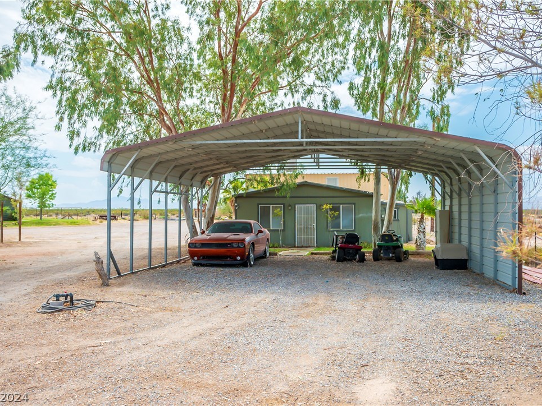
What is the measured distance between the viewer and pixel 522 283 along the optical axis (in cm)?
923

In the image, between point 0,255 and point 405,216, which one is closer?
point 0,255

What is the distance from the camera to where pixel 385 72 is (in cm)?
1727

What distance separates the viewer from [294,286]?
1029cm

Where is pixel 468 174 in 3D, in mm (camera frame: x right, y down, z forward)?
(5482, -804, 13003)

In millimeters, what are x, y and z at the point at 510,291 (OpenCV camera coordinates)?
(4820, 1782, 9413)

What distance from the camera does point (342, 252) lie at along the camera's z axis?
49.4 feet

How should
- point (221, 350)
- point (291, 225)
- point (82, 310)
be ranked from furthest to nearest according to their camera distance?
point (291, 225)
point (82, 310)
point (221, 350)

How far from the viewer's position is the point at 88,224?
43175mm

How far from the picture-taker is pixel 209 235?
46.2ft

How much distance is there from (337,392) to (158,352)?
88.3 inches

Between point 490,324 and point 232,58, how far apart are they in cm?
1408

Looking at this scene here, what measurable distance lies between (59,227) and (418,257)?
31.3 metres

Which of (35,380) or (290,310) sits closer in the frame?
(35,380)

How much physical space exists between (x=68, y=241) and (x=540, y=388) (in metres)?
24.1

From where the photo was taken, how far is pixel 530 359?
5172 millimetres

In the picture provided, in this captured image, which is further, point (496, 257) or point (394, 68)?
point (394, 68)

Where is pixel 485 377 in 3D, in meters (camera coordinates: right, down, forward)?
(2.12, 1.73, 4.63)

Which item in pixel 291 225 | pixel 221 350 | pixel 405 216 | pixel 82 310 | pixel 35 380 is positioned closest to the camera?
pixel 35 380

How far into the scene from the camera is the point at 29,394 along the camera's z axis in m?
4.22

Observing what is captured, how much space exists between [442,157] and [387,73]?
6.07m

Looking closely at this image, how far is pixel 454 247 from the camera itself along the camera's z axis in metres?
13.1

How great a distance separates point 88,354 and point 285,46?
552 inches
